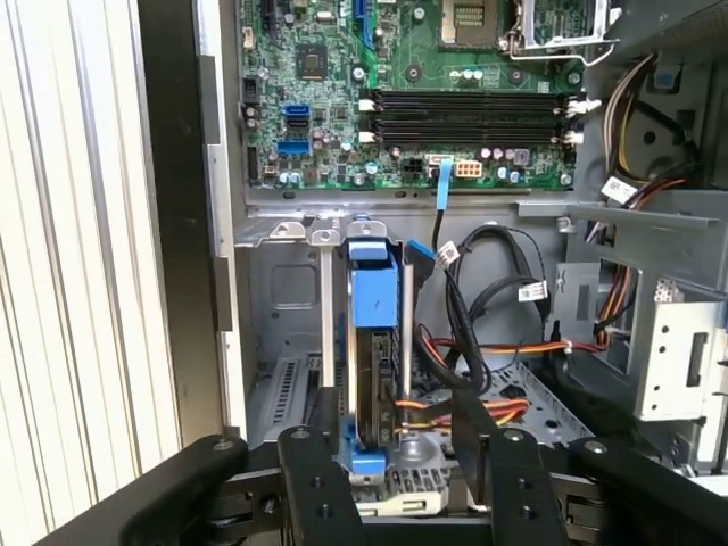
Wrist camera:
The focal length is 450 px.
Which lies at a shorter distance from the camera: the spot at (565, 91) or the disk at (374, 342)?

disk at (374, 342)

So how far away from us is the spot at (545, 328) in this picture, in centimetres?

32.2

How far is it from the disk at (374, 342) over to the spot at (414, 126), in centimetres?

17.9

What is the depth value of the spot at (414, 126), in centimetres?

32.2

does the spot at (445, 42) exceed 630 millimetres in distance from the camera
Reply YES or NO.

NO.

